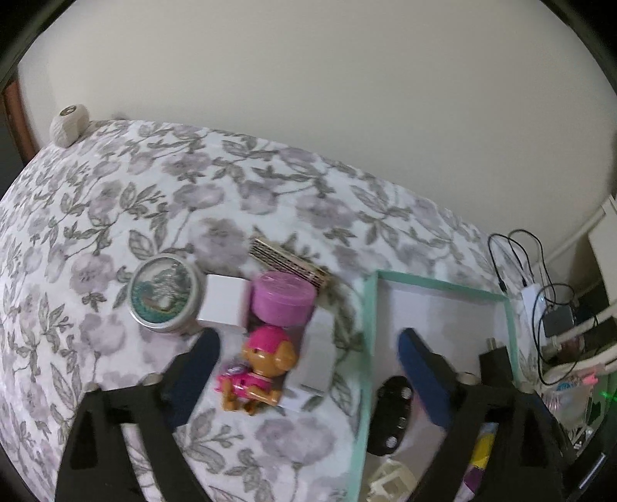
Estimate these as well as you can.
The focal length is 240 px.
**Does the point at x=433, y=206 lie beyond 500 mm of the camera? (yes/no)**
No.

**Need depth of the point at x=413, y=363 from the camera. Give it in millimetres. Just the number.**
93

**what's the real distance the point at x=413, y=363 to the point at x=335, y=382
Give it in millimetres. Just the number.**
117

